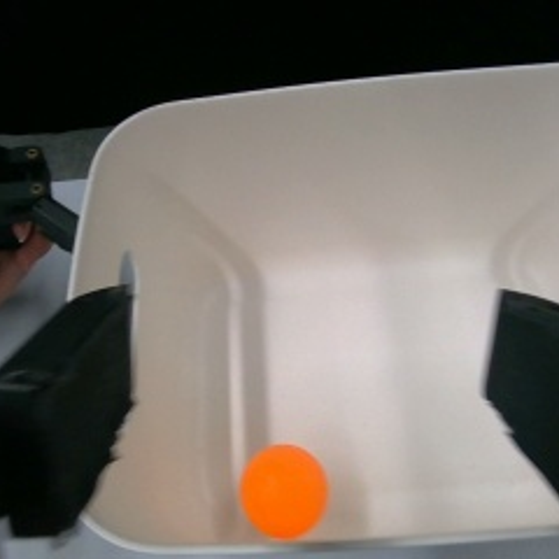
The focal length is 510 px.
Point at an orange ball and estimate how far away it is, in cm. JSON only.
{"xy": [282, 483], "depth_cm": 25.2}
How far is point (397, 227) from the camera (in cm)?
32.0
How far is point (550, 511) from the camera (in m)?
0.264
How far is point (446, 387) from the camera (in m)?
0.303
